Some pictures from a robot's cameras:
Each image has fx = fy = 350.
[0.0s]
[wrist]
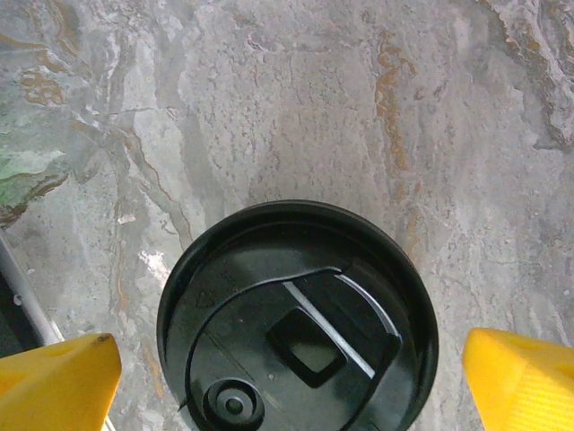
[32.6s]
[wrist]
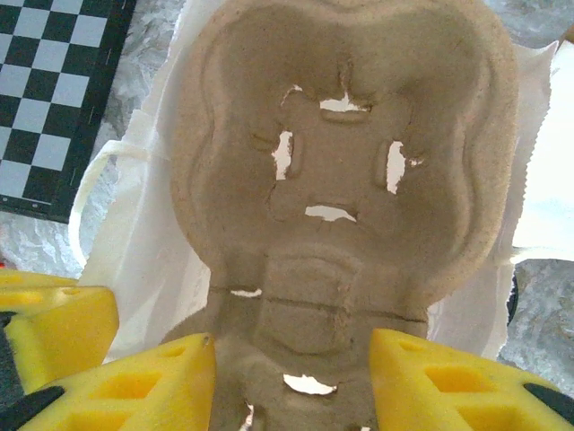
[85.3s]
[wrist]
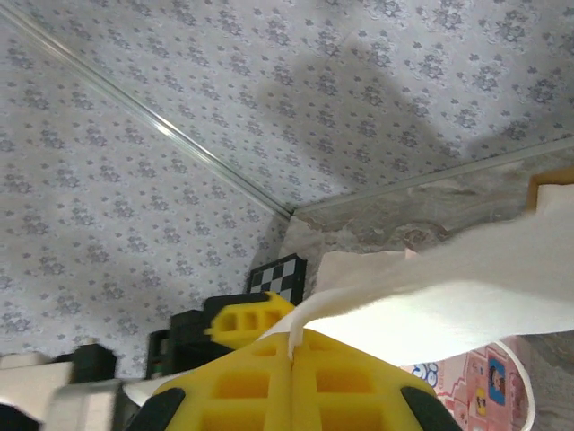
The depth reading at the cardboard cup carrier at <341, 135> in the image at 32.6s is 4.6 in.
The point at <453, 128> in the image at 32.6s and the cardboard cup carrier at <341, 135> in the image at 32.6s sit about 1.5 in from each other.
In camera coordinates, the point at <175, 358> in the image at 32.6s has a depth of 3.0 in.
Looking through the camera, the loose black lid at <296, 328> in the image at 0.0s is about 3.8 in away.
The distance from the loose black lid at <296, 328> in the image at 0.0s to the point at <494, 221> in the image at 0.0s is 5.1 in.
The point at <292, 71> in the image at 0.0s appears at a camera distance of 7.0 in.
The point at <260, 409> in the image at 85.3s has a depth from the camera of 2.3 in.
